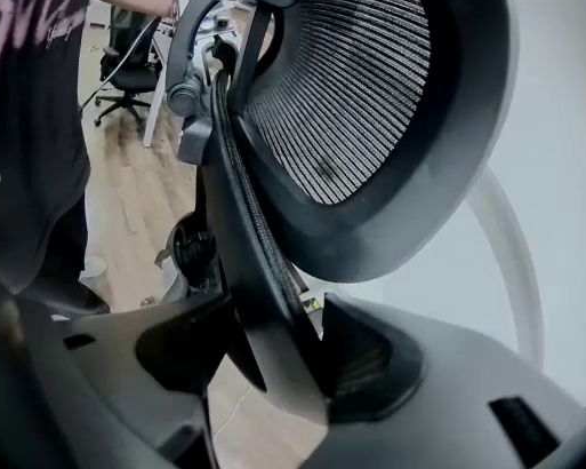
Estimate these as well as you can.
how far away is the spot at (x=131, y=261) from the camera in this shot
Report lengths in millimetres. 747 mm
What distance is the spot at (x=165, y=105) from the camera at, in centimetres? 139.2 cm
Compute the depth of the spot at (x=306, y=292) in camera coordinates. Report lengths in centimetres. 152.1 cm
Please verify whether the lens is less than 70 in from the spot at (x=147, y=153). yes
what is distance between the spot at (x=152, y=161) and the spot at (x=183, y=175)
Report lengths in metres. 0.284 m
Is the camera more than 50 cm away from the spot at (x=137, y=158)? yes
